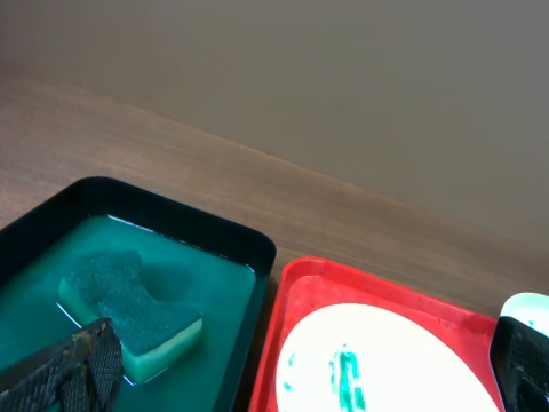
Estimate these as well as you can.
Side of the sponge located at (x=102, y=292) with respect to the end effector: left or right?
left

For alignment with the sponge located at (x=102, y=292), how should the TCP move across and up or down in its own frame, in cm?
left: 14.0; down: 9.0

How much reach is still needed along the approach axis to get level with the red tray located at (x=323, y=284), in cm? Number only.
23.6

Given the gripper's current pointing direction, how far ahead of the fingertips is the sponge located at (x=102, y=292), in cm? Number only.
12.8

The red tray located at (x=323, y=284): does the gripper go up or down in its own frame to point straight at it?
down

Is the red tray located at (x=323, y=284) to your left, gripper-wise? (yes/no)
no

